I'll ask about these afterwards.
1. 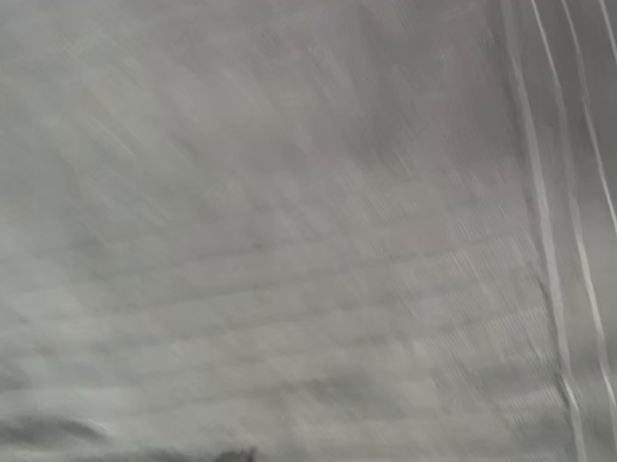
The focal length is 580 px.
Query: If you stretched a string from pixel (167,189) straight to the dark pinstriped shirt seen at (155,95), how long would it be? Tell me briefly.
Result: 3.2 centimetres
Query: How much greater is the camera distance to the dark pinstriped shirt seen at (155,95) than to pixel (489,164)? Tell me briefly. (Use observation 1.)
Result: Around 4.7 centimetres, I think.
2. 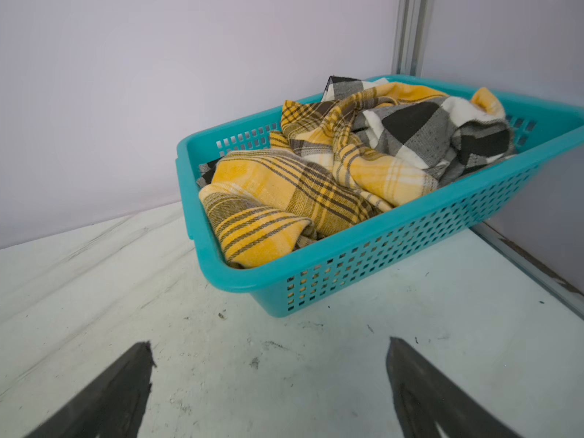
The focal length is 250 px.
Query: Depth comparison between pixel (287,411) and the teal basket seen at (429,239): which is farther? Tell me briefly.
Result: Looks like the teal basket seen at (429,239).
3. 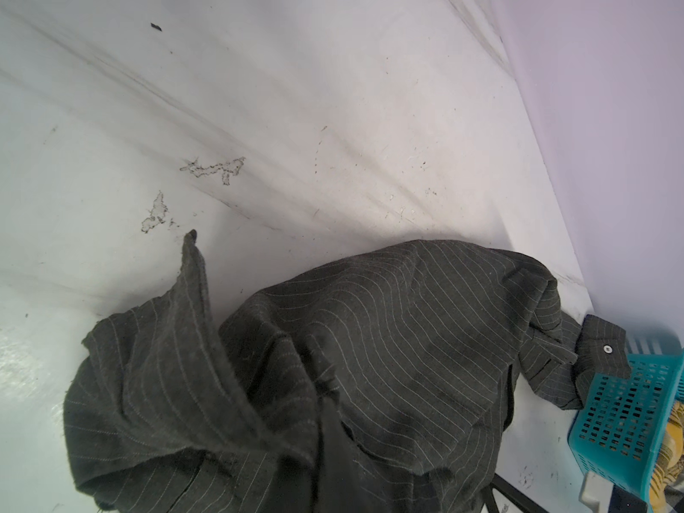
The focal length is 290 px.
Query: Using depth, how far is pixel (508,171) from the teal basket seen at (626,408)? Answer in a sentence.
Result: I'd say 43.1 centimetres.
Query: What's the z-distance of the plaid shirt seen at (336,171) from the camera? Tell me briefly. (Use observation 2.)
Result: Maybe 24.7 centimetres.
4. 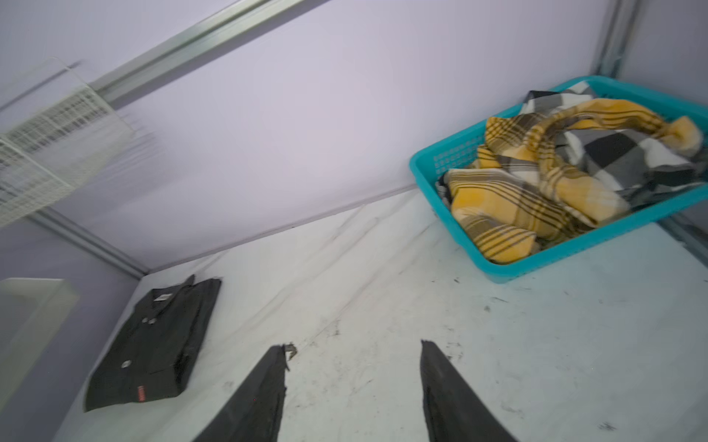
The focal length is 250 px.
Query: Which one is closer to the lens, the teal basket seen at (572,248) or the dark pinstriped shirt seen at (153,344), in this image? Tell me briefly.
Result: The teal basket, I think.
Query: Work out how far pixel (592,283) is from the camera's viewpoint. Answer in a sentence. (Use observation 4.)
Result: I'd estimate 33.2 centimetres.
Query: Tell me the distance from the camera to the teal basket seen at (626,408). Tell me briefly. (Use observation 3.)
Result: Maybe 51.9 centimetres.
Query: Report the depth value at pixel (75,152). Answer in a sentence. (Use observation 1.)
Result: Pixel (75,152) sits about 24.1 centimetres away.
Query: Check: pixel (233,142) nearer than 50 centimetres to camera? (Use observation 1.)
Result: Yes
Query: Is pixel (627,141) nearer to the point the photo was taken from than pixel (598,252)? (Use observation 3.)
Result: Yes
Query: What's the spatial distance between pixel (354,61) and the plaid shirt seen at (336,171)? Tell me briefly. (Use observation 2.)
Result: 25.2 centimetres or so.
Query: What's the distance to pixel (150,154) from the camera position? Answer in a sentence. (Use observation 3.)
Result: I'd estimate 18.9 centimetres.
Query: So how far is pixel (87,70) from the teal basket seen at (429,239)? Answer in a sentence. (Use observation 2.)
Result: It's about 46.7 centimetres.
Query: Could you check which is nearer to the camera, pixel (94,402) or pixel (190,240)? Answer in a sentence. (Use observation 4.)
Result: It looks like pixel (94,402) is nearer.
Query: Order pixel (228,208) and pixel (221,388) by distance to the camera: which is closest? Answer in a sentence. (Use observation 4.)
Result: Pixel (221,388) is closer to the camera.
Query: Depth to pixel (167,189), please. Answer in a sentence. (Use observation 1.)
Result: Pixel (167,189) sits about 22.6 centimetres away.
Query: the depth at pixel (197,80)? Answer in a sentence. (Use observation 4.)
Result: It's about 42.7 centimetres away.
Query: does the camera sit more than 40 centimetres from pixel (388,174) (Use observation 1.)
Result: No
